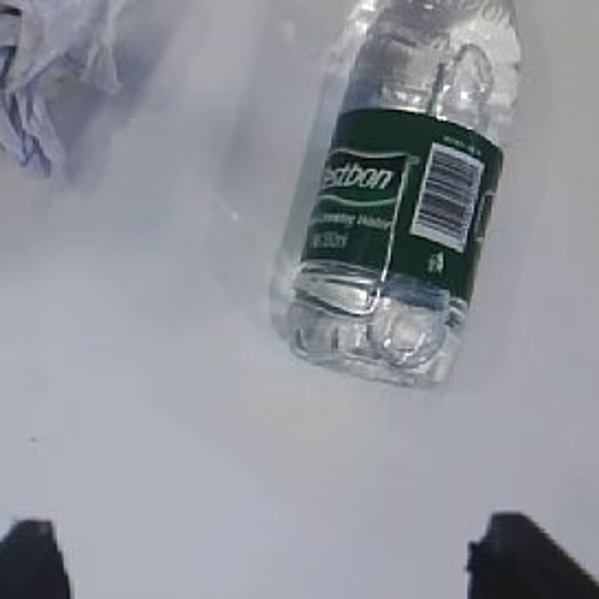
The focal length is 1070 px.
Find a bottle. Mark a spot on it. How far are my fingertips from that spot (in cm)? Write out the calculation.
Where the fingertips would meet: at (265, 550), depth ~ 12.1 cm
Bottle: at (382, 286), depth ~ 34.3 cm
Forward = object depth - fingertip depth = 34.3 - 12.1 = 22.2 cm
Right of the fingertips ~ 3.5 cm
Down from the fingertips ~ -3.8 cm
Straight-line distance = sqrt(forward**2 + right**2 + down**2) = sqrt(22.2**2 + 3.5**2 + (-3.8)**2) = 22.8 cm
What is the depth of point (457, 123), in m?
0.352
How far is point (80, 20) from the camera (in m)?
0.327
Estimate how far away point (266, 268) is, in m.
0.390
